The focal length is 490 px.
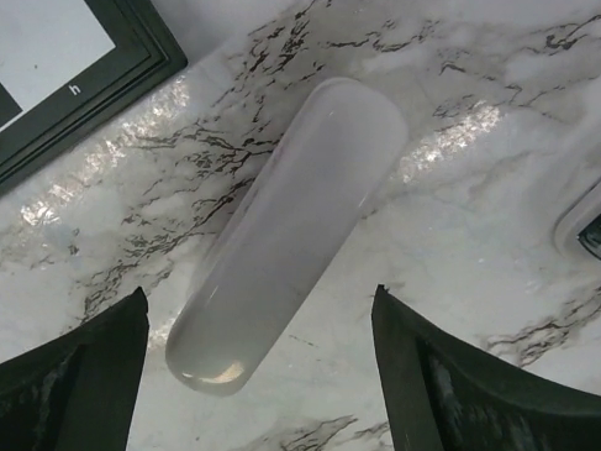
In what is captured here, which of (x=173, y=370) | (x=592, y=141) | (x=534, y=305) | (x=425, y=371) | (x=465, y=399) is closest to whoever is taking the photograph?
(x=465, y=399)

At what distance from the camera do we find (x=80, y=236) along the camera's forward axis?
0.183 metres

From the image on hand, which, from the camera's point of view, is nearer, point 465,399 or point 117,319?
point 465,399

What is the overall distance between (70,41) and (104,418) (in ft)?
0.341

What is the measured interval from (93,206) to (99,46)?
6.3 cm

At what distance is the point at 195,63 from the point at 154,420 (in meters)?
0.159

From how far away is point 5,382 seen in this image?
80 mm

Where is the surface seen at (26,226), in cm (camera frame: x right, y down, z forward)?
(-10.6, 0.0, 18.1)

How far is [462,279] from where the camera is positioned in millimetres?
192

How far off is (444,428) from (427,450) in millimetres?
13

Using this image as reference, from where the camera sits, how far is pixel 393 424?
0.126 m

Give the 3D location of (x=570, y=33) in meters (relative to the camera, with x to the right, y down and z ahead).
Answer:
(0.086, -0.061, 0.158)

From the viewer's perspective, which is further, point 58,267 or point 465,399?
point 58,267

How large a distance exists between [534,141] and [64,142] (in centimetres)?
15.8

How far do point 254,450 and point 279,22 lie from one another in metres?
0.186

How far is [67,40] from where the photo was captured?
0.138 meters

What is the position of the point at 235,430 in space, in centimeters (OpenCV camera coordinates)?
(-3.1, 9.6, 22.1)

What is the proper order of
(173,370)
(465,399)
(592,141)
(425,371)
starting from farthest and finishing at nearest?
(592,141), (173,370), (425,371), (465,399)

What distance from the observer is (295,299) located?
141 mm

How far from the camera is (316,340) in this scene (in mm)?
202

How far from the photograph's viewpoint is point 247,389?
0.695 feet

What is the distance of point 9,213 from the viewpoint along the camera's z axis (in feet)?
0.588

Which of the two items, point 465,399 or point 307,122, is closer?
point 465,399
